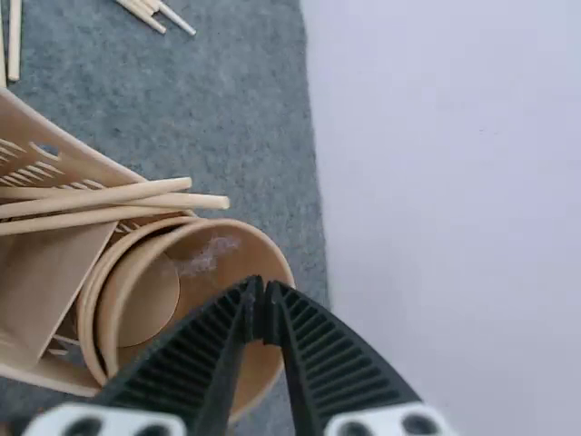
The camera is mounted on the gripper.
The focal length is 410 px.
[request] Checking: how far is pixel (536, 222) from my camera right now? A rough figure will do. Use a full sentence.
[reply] The camera's distance to pixel (536, 222) comes out to 33 cm.
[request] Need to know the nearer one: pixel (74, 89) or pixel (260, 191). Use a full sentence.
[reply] From the camera's viewpoint, the closer of pixel (74, 89) and pixel (260, 191) is pixel (74, 89).
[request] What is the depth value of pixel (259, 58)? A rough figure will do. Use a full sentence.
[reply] The camera is separated from pixel (259, 58) by 42 cm.
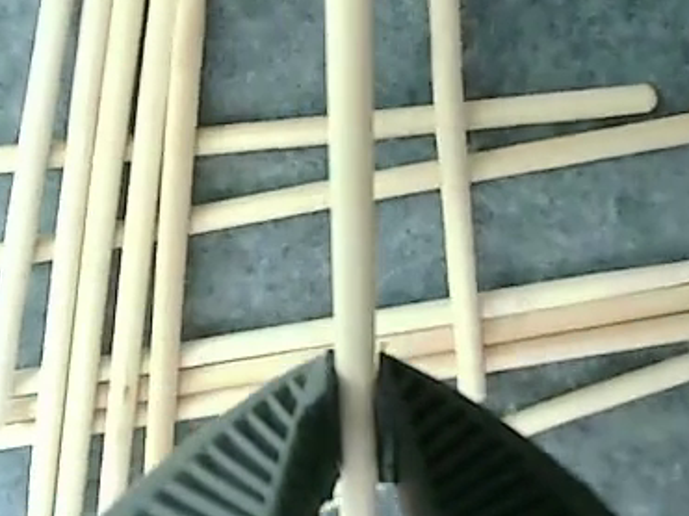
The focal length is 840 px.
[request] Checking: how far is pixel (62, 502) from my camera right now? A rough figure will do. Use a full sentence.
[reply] The camera's distance to pixel (62, 502) comes out to 19 cm.
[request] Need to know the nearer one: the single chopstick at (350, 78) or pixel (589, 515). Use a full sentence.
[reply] From the camera's viewpoint, the closer of the single chopstick at (350, 78) and pixel (589, 515) is pixel (589, 515).
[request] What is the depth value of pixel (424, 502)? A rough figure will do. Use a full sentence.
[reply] The camera is separated from pixel (424, 502) by 10 cm.
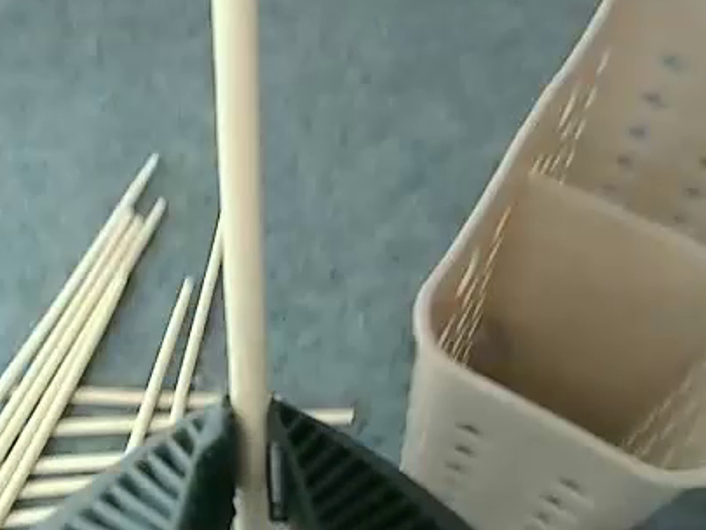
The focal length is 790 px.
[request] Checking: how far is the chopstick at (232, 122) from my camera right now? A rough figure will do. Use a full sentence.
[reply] The camera's distance to the chopstick at (232, 122) comes out to 12 cm.
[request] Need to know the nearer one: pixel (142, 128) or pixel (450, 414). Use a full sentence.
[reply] From the camera's viewpoint, the closer of pixel (142, 128) and pixel (450, 414) is pixel (450, 414).
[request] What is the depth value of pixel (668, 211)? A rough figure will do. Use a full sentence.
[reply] The camera is separated from pixel (668, 211) by 30 cm.
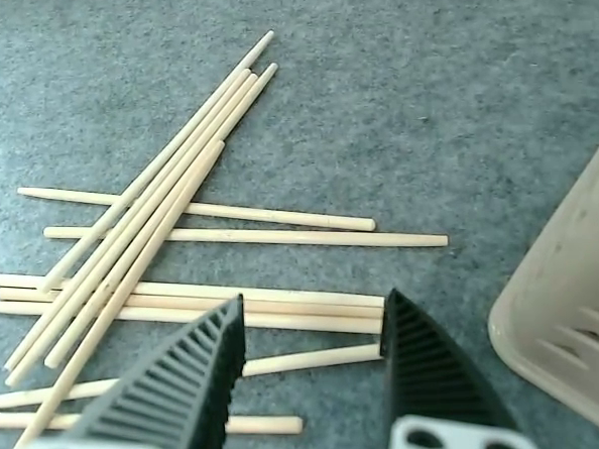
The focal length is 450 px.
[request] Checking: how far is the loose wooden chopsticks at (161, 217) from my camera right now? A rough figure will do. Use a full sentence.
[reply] The camera's distance to the loose wooden chopsticks at (161, 217) comes out to 21 cm.
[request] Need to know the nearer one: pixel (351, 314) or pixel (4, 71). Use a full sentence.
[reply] From the camera's viewpoint, the closer of pixel (351, 314) and pixel (4, 71) is pixel (351, 314).
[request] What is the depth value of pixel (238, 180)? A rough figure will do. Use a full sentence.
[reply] The camera is separated from pixel (238, 180) by 22 cm.
